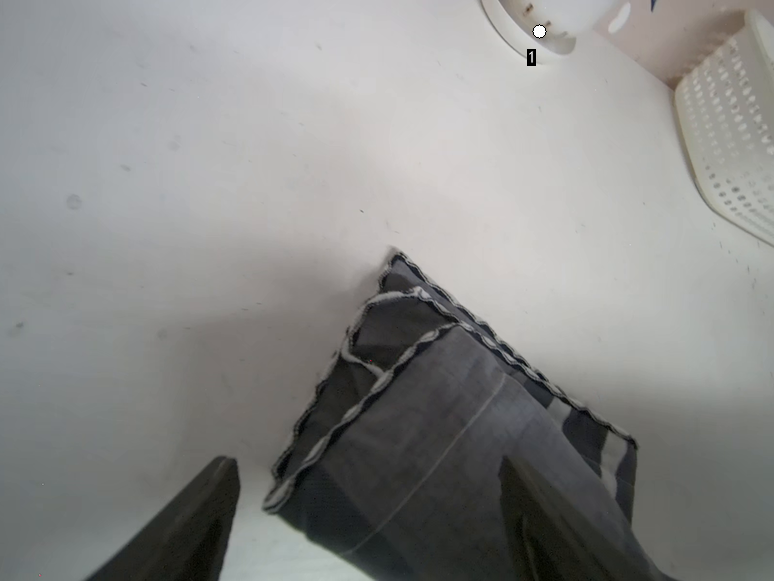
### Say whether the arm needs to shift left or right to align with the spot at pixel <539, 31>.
right

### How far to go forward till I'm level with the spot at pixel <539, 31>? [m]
0.287

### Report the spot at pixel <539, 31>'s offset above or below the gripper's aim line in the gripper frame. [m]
up 0.146

